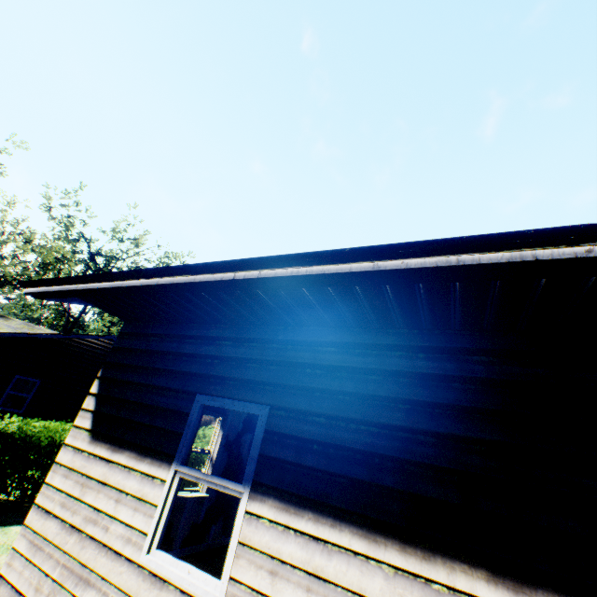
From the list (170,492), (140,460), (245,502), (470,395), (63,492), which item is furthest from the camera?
(63,492)

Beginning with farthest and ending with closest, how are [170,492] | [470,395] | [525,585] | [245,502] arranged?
[170,492]
[245,502]
[470,395]
[525,585]

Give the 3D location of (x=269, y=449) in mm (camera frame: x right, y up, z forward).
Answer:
(-288, -1477, 2926)

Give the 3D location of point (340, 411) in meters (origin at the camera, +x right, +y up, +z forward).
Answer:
(0.39, -1.07, 2.82)

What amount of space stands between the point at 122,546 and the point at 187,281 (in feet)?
9.28

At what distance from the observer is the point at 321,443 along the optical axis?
9.02ft

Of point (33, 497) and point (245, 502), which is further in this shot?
point (33, 497)

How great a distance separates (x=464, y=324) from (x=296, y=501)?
2.14 metres

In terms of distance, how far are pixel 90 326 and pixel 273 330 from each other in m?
74.0

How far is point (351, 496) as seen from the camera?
245 centimetres

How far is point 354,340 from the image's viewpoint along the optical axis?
3.11 meters

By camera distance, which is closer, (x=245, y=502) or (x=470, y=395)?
(x=470, y=395)

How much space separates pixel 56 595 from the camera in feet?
10.2

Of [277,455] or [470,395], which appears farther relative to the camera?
[277,455]

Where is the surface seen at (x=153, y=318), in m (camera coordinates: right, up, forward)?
(-2.17, -0.30, 4.47)

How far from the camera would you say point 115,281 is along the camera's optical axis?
10.7ft

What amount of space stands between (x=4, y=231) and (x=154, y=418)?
43.6 m

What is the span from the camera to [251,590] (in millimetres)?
2422

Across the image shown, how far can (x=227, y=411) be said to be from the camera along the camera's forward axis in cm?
686

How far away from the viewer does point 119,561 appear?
300 cm

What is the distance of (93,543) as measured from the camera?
10.6 ft

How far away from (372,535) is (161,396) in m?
2.85

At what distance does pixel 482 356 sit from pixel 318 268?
1.64 metres
